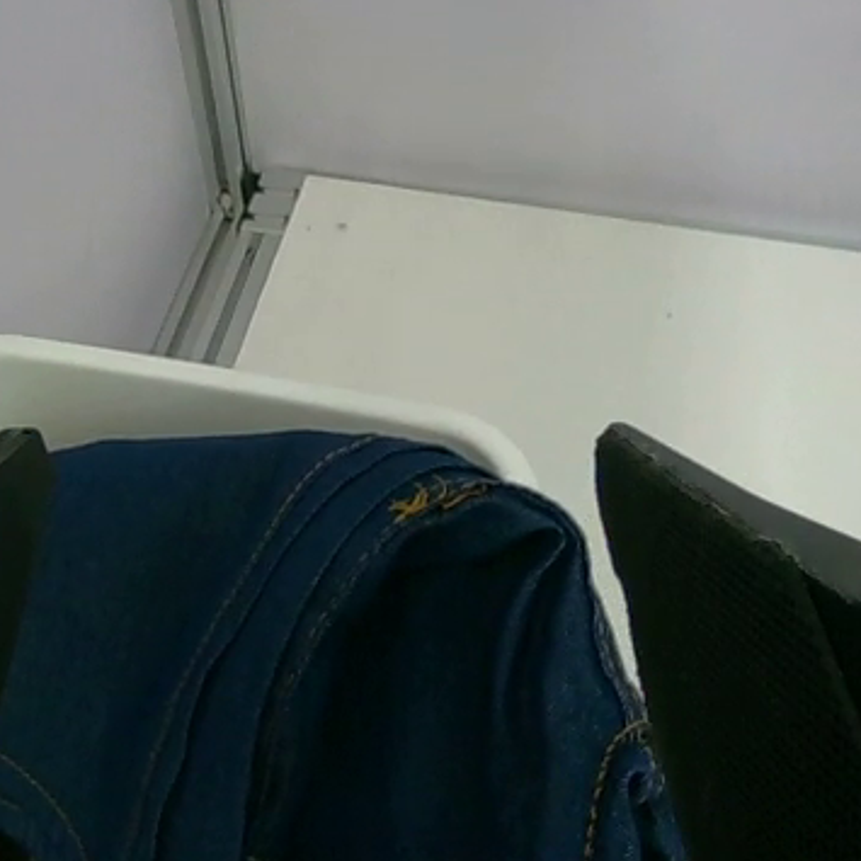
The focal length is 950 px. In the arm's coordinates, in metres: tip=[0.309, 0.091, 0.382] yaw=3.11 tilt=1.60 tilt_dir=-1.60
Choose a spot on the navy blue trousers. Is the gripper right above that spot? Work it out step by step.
Navy blue trousers: pixel (343, 719)
Spot straight below the gripper: (351, 794)
Error right in the picture ≈ -0.002 m
Error up in the picture ≈ 0.020 m
Picture right, in the arm's axes = (cos(yaw), sin(yaw)) = (cos(3.11), sin(3.11)) = (-1.000, 0.032)
Picture up, in the arm's axes = (-sin(yaw), cos(yaw)) = (-0.032, -1.000)
Move = error right · picture right + error up · picture up = -0.002 · (-1.000, 0.032) + 0.020 · (-0.032, -1.000) = (0.001, -0.020) m
Goal = tip + move = (0.309, 0.091) + (0.001, -0.020) = (0.310, 0.071) m
Distance to move = √(0.001² + (-0.020)²) = 0.02002 m
Lined up (within 0.02 m)? 0.02002 ≥ 0.02, so no
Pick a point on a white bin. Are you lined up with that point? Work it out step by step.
White bin: pixel (127, 386)
Spot straight below the gripper: (351, 794)
Error right in the picture ≈ -0.096 m
Error up in the picture ≈ 0.173 m
Picture right, in the arm's axes = (cos(yaw), sin(yaw)) = (cos(3.11), sin(3.11)) = (-1.000, 0.032)
Picture up, in the arm's axes = (-sin(yaw), cos(yaw)) = (-0.032, -1.000)
Move = error right · picture right + error up · picture up = -0.096 · (-1.000, 0.032) + 0.173 · (-0.032, -1.000) = (0.090, -0.176) m
Goal = tip + move = (0.309, 0.091) + (0.090, -0.176) = (0.399, -0.085) m
Distance to move = √(0.090² + (-0.176)²) = 0.198 m
Lined up (within 0.02 m)? 0.198 ≥ 0.02, so no
